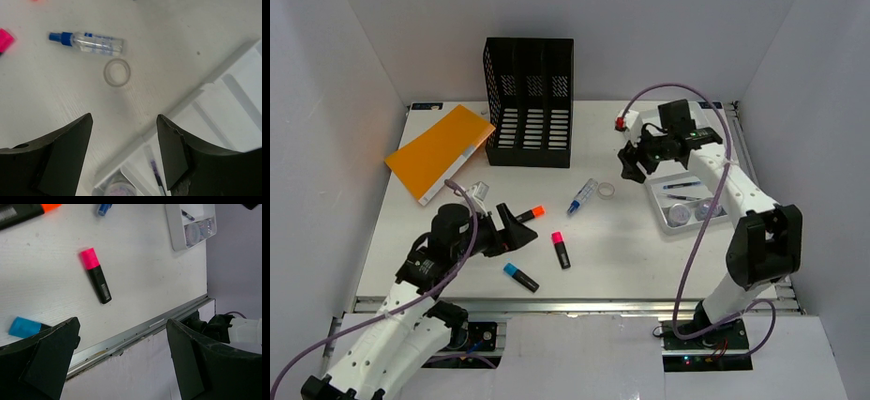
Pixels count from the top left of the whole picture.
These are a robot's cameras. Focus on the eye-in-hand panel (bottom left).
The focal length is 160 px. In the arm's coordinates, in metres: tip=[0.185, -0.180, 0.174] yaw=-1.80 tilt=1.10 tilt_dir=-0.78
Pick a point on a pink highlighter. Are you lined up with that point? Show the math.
Pink highlighter: pixel (95, 275)
Going straight down, the gripper lands at: (55, 312)
Offset right in the image ≈ 0.064 m
Offset up in the image ≈ 0.063 m
Image right, in the arm's axes = (cos(yaw), sin(yaw)) = (cos(-1.80), sin(-1.80)) = (-0.227, -0.974)
Image up, in the arm's axes = (-sin(yaw), cos(yaw)) = (0.974, -0.227)
Move = offset right · image right + offset up · image up = 0.064 · (-0.227, -0.974) + 0.063 · (0.974, -0.227) = (0.047, -0.077) m
Target = tip + move = (0.185, -0.180) + (0.047, -0.077) = (0.232, -0.257) m
Distance to move = √(0.047² + (-0.077)²) = 0.090 m
Lined up (within 0.02 m)? 0.090 ≥ 0.02, so no
